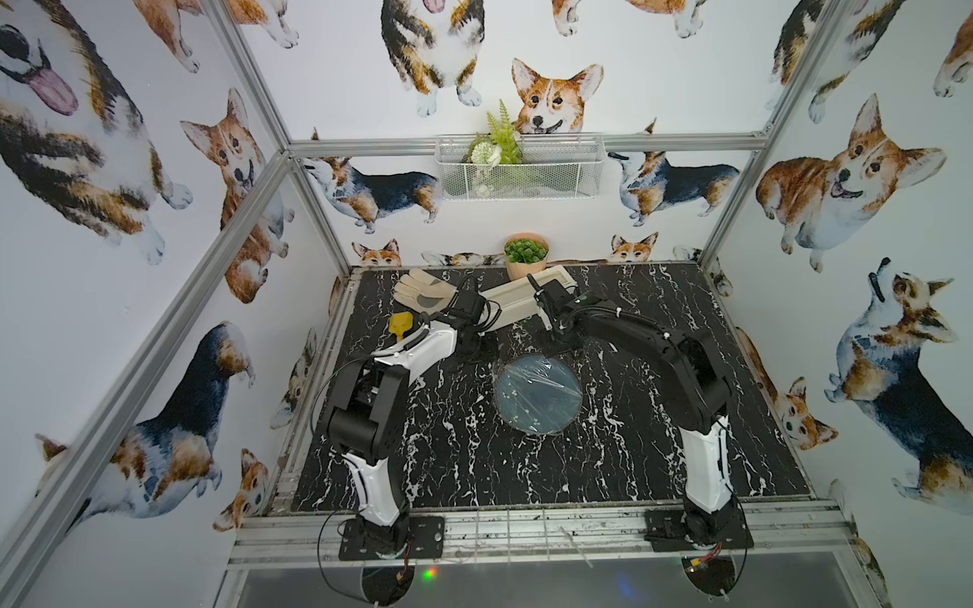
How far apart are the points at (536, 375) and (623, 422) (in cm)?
23.4
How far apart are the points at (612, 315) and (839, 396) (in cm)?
54.7
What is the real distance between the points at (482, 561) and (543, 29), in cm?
107.3
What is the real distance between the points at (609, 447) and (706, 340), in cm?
42.1
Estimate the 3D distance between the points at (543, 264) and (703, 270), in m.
0.574
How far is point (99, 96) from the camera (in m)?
0.513
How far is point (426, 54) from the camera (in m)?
0.807
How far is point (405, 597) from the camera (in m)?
0.697
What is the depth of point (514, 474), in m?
0.835
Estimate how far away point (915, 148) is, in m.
0.638
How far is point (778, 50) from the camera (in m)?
0.815
